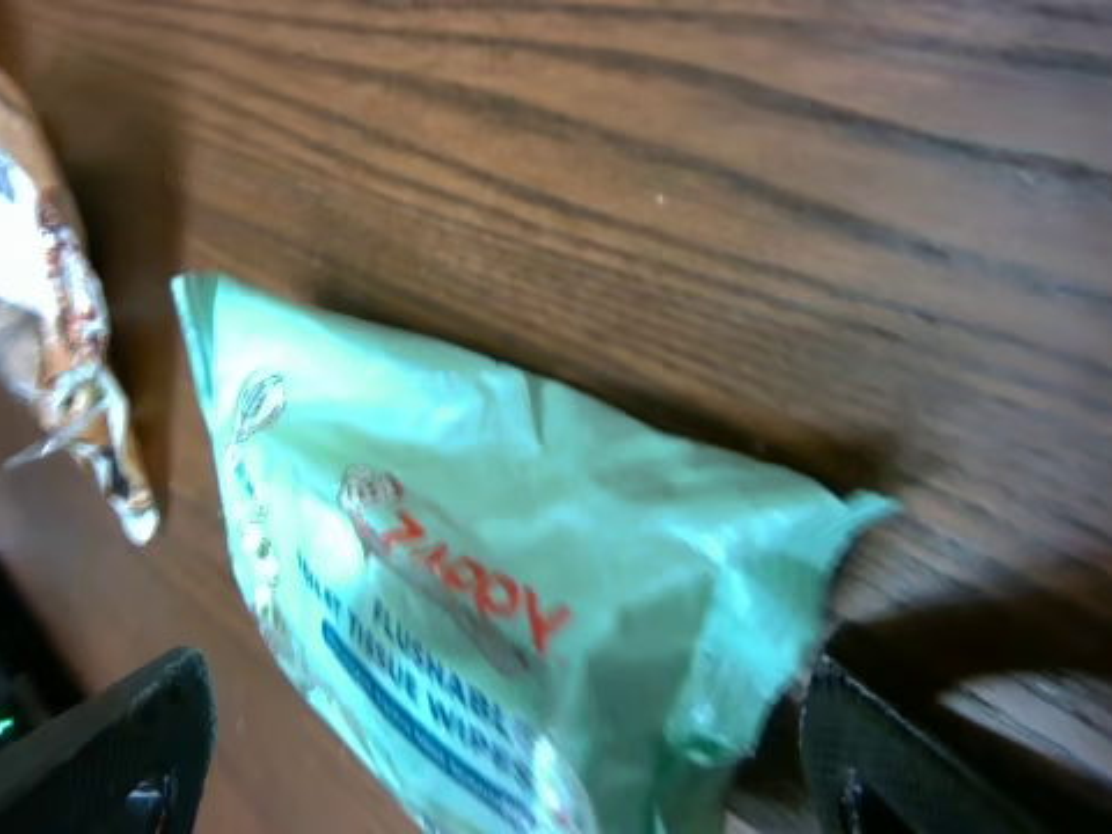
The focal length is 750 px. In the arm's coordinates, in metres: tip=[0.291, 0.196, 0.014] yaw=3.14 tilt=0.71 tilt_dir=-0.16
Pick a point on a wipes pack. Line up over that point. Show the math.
Wipes pack: pixel (492, 582)
Where the gripper would land: (506, 689)
Gap right in the picture ≈ -0.004 m
Gap up in the picture ≈ 0.013 m
Picture right, in the arm's axes = (cos(yaw), sin(yaw)) = (cos(3.14), sin(3.14)) = (-1.000, 0.002)
Picture up, in the arm's axes = (-sin(yaw), cos(yaw)) = (-0.002, -1.000)
Move = gap right * picture right + gap up * picture up = -0.004 * (-1.000, 0.002) + 0.013 * (-0.002, -1.000) = (0.004, -0.013) m
New position = tip + move = (0.291, 0.196) + (0.004, -0.013) = (0.295, 0.183) m
Distance to move = sqrt(0.004^2 + (-0.013)^2) = 0.014 m
Lined up to begin with (within 0.02 m)? 0.014 < 0.02, so yes
